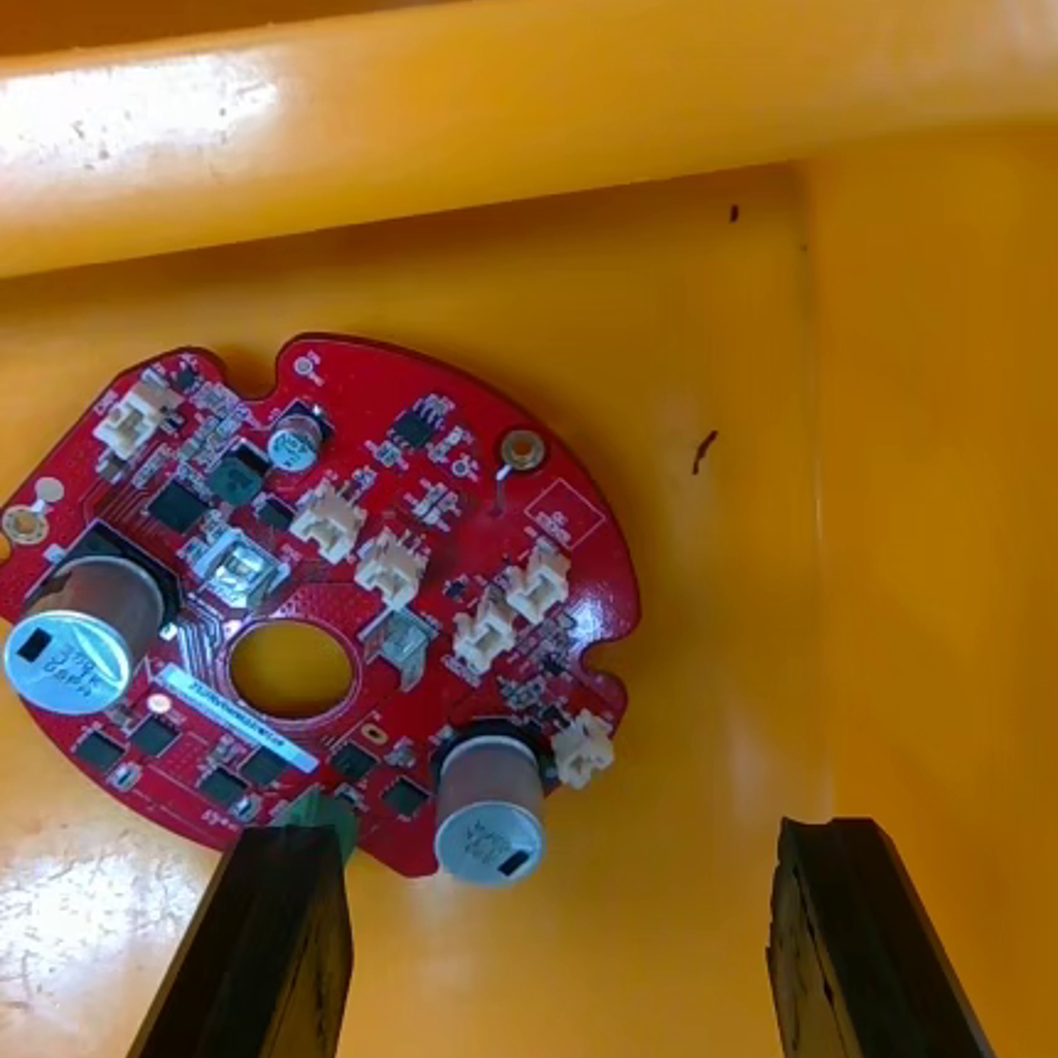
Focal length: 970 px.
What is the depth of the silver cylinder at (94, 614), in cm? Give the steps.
Physical size ≈ 2.1 cm
Edges: (43, 707), (125, 559)
Apparent size = √((125 − 43)² + (707 − 559)²) = 169 px
Depth = focal length × physical size ÷ apparent size = 970 × 2.1 ÷ 169 = 12.1 cm
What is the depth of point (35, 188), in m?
0.070
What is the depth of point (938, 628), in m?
0.133
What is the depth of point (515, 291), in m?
0.142
